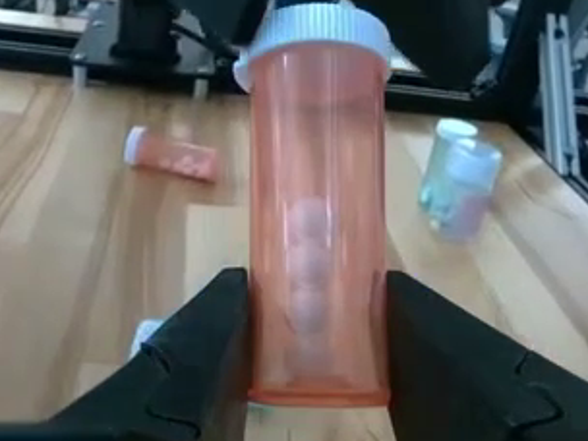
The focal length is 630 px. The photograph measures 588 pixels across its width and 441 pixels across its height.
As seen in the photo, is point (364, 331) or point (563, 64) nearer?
point (364, 331)

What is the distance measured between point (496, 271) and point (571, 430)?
1.138ft

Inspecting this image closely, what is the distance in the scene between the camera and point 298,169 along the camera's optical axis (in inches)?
4.05

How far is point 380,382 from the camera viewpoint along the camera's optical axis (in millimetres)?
95

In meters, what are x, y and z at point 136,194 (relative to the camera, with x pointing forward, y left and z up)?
(0.397, 0.101, 0.017)

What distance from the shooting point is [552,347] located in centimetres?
34.1

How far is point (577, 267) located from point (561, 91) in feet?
0.710

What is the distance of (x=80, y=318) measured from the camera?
0.297m

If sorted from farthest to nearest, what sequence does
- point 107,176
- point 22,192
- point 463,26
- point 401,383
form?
point 107,176 → point 22,192 → point 463,26 → point 401,383

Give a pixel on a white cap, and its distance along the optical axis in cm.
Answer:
(316, 28), 10.8 cm

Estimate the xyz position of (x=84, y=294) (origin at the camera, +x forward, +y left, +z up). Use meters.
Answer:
(0.310, 0.105, -0.037)

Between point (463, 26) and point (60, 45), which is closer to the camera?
point (463, 26)

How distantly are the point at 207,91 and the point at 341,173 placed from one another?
471 mm

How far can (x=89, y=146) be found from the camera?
43.9cm

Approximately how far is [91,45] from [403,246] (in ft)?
1.096

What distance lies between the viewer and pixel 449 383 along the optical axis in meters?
0.076

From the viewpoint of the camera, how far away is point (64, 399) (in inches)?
10.07

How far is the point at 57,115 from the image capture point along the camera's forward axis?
0.473m
